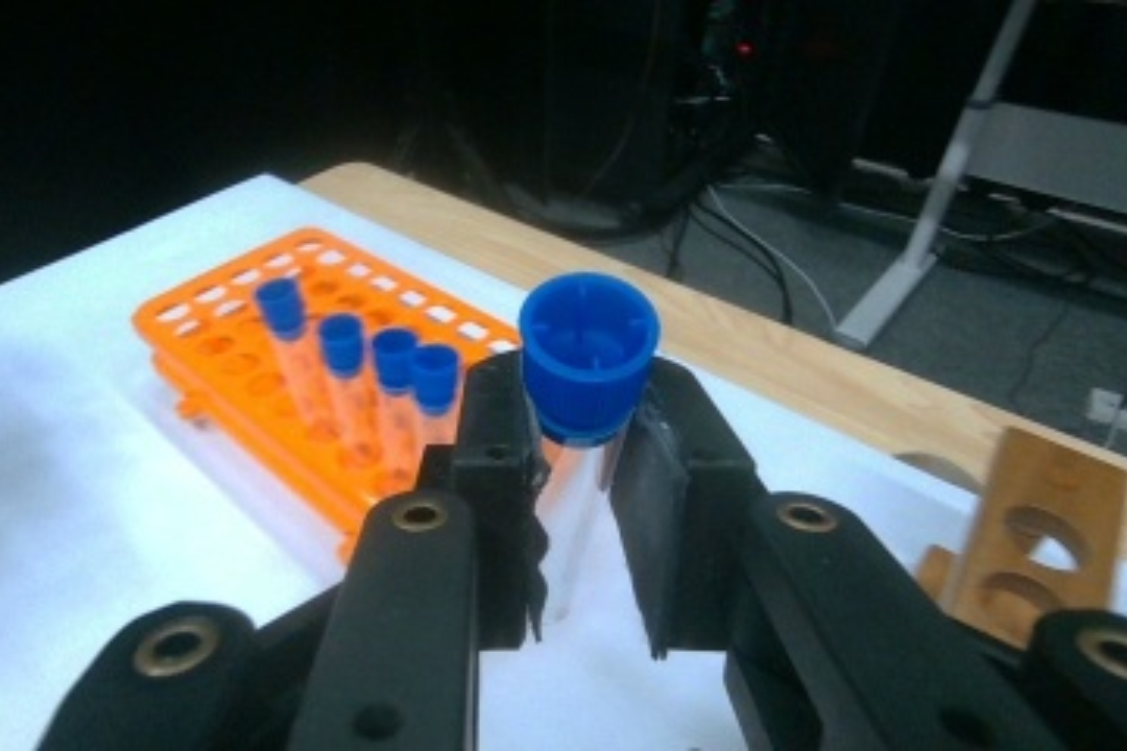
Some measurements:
If you pull the blue-capped tube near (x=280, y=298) toward the centre of the photo, on which side of it are you, left or right?
Answer: Right.
In a photo editor, should I drag the blue screw cap near (x=586, y=323) left or right to bring it horizontally closer to the blue-capped tube?
Answer: Left.
Suppose the planner mirrors the frame horizontally. Which side, left or right, holds the orange rack near (x=201, y=326)?
Answer: Right.
If the arm drove the camera straight at either of the blue screw cap near (x=586, y=323) or the blue-capped tube at the same speed, which would leave less time to stop before impact?
Answer: The blue screw cap.
If the gripper traveled in a straight line from the camera to each object, which trip would be longer, the blue screw cap near (x=586, y=323) or the blue-capped tube?
Answer: The blue-capped tube.
